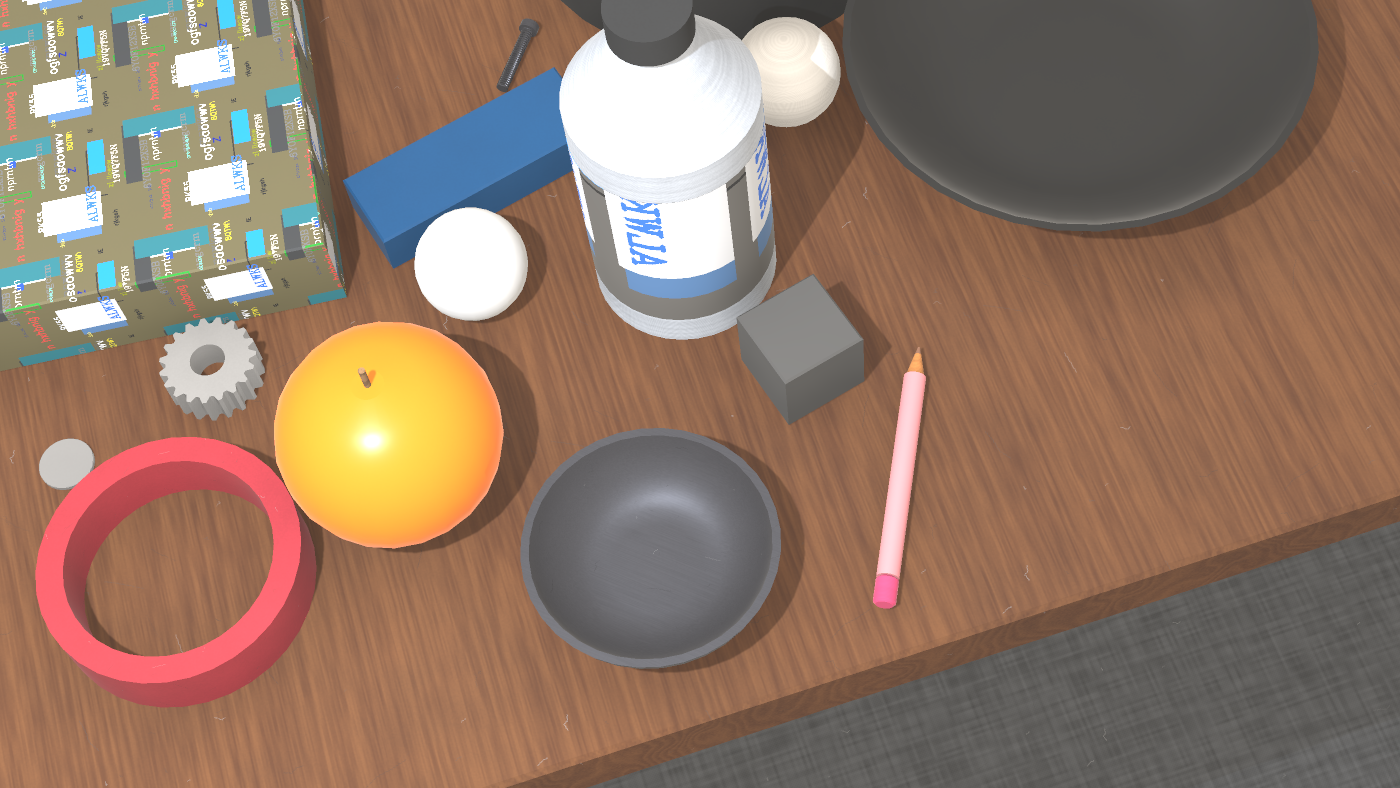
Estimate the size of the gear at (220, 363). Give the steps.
True size ≈ 3.7 cm
Edge pixels: (169, 393), (254, 344)
Size in the image = √((254 - 169)² + (393 - 344)²) = 98 px
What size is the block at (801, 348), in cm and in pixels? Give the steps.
True size ≈ 4.4 cm
Edge pixels: (772, 297), (831, 399)
Size in the image = √((831 - 772)² + (399 - 297)²) = 118 px
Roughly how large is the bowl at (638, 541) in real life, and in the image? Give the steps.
True size ≈ 8.9 cm
Edge pixels: (539, 492), (762, 603)
Size in the image = √((762 - 539)² + (603 - 492)²) = 249 px
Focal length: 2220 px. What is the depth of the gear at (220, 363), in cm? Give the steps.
Distance from the camera = focal length · true size / size in the image = 2220 · 3.7 / 98 = 83.8 cm
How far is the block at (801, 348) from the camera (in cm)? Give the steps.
Distance from the camera = focal length · true size / size in the image = 2220 · 4.4 / 118 = 82.8 cm
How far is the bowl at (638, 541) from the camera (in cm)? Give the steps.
Distance from the camera = focal length · true size / size in the image = 2220 · 8.9 / 249 = 79.3 cm
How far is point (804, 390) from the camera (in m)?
0.81
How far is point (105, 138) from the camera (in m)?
0.86
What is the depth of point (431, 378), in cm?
76.3
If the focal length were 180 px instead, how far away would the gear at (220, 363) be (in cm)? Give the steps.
Distance from the camera = focal length · true size / size in the image = 180 · 3.7 / 98 = 6.8 cm
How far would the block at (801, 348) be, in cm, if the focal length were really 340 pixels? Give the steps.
Distance from the camera = focal length · true size / size in the image = 340 · 4.4 / 118 = 12.7 cm
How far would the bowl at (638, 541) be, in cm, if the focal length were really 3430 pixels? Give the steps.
Distance from the camera = focal length · true size / size in the image = 3430 · 8.9 / 249 = 122.6 cm
